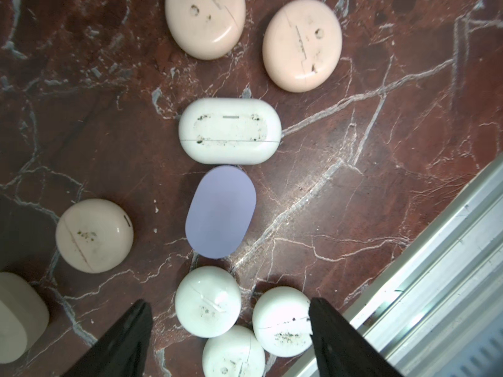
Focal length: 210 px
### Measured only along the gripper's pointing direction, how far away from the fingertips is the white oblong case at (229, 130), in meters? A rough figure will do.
roughly 0.07 m

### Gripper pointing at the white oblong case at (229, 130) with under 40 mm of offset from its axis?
no

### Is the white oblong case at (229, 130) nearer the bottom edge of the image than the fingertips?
no

